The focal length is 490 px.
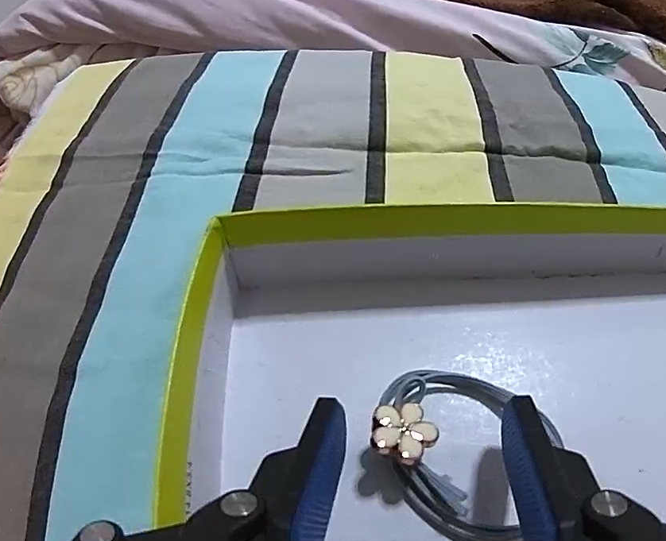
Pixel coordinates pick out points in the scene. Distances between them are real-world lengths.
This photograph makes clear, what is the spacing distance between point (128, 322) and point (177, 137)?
99mm

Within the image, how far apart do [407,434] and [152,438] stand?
7.5 centimetres

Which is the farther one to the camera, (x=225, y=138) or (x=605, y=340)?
(x=225, y=138)

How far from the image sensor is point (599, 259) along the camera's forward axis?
0.501 ft

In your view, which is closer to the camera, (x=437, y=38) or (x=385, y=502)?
(x=385, y=502)

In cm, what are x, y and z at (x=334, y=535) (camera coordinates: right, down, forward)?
(-0.2, 6.8, 11.3)

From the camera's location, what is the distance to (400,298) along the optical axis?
0.156 meters

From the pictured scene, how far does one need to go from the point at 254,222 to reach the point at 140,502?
3.49 inches

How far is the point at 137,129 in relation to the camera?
0.225 m

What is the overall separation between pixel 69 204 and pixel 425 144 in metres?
0.162

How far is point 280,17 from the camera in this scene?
0.399 meters

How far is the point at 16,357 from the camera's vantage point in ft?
0.494

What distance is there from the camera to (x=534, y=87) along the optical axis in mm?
237

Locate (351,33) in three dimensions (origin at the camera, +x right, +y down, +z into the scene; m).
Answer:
(0.010, -0.207, 0.393)

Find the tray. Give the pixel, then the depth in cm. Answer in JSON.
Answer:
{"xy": [588, 219], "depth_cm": 14.2}

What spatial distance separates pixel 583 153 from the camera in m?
0.201

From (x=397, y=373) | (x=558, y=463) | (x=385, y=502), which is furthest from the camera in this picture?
(x=397, y=373)

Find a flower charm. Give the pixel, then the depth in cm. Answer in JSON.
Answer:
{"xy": [403, 434], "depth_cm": 11.4}

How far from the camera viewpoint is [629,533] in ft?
0.192
